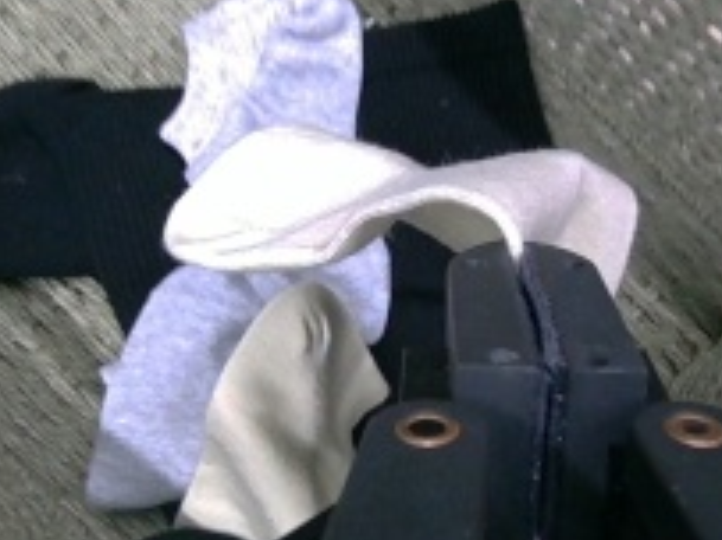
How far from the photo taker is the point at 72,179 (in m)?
0.290

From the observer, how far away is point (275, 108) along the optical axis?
0.949 feet

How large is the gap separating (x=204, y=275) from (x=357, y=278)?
0.053 m

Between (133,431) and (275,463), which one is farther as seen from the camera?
(133,431)

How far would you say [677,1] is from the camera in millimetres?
225

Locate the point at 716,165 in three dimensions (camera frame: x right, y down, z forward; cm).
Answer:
(13.0, -3.8, 26.9)

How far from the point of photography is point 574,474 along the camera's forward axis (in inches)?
3.15

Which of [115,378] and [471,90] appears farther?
[471,90]

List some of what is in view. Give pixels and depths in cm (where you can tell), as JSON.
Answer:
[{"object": "grey sock", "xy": [268, 55], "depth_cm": 28.6}, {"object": "cream sock", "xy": [389, 204]}]

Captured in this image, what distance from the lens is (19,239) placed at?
28.8 centimetres

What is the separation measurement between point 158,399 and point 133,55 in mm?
137

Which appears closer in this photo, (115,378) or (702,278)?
(115,378)

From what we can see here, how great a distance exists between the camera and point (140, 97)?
294 millimetres

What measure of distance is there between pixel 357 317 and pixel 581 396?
0.677 feet

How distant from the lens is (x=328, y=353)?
248 millimetres

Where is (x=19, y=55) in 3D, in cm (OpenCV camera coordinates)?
(-12.9, -8.3, 31.0)

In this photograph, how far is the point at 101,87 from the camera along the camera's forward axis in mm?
303
